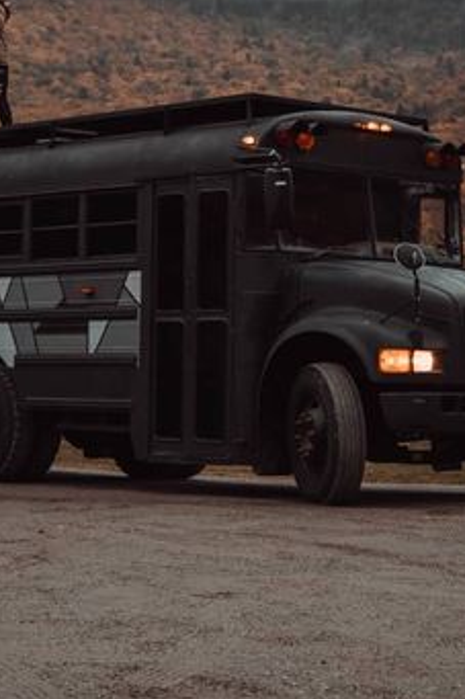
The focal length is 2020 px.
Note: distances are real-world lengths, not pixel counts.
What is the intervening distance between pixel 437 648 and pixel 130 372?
28.0 feet

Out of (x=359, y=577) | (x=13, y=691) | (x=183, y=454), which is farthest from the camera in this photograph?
(x=183, y=454)

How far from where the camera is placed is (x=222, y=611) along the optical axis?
9.19m

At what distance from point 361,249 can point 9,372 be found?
3.69m

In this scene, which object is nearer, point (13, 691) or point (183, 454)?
point (13, 691)

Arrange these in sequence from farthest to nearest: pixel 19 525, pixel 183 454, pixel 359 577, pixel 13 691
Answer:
pixel 183 454
pixel 19 525
pixel 359 577
pixel 13 691

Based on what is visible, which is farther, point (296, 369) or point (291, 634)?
point (296, 369)

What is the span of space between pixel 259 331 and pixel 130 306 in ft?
4.49

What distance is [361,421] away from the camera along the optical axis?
14.7 metres

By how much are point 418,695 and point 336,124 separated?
30.6 ft

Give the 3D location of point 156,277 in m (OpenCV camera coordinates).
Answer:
(-0.61, -0.58, 16.20)

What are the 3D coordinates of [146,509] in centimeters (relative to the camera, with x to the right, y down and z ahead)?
(-63, 117, 1482)

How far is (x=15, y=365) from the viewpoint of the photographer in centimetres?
1767

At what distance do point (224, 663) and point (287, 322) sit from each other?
25.7 feet

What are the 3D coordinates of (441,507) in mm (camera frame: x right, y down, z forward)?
(1562, 1177, 15213)

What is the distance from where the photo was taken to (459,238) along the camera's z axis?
1727 cm

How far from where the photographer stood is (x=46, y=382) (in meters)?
17.3

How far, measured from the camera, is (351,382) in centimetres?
1477

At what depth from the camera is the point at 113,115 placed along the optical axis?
667 inches

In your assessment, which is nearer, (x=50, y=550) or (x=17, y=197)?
(x=50, y=550)

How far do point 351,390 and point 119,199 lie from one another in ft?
9.90

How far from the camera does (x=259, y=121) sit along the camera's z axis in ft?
51.7

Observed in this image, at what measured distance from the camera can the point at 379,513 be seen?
47.5 feet
